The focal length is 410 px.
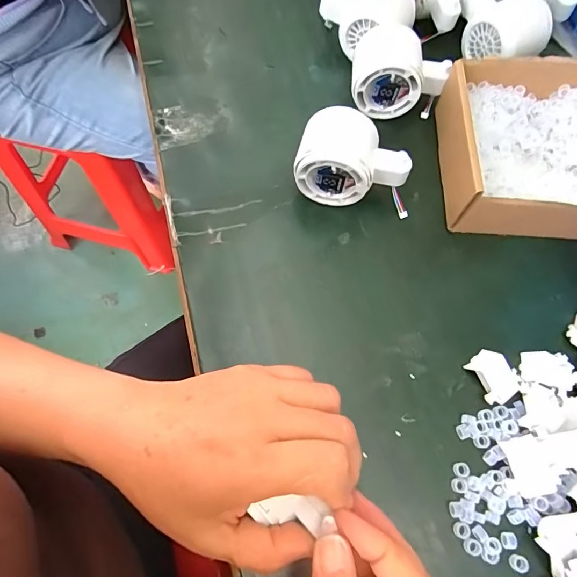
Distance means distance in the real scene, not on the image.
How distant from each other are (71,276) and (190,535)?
109.4 cm

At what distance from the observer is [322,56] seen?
405mm

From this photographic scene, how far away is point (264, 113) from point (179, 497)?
0.315 meters

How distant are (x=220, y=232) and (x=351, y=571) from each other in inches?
9.21

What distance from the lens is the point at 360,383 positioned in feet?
0.939

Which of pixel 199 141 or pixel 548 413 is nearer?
pixel 548 413

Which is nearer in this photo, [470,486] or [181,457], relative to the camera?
[181,457]

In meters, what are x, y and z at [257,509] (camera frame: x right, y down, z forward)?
(-0.015, 0.110, 0.205)

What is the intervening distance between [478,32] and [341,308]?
0.931ft

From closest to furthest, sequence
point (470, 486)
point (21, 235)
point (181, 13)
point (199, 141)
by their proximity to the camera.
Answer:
point (470, 486) → point (199, 141) → point (181, 13) → point (21, 235)

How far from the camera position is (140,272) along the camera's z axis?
111.8 cm

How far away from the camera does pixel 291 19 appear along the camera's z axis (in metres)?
0.422

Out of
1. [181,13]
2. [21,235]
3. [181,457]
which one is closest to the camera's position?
[181,457]

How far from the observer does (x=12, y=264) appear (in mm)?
1144

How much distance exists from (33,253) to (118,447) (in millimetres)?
1130

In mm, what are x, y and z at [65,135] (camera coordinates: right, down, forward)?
(-340, -234, 627)

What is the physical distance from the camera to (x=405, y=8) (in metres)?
0.358

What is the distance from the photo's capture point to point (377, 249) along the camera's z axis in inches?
12.88

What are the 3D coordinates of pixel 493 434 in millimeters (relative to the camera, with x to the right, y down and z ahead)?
(136, 97, 272)

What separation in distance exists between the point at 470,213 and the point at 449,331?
0.088 metres

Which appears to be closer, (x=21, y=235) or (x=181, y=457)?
(x=181, y=457)

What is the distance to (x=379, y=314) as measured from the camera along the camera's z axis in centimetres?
30.9

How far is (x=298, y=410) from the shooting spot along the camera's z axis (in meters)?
0.205
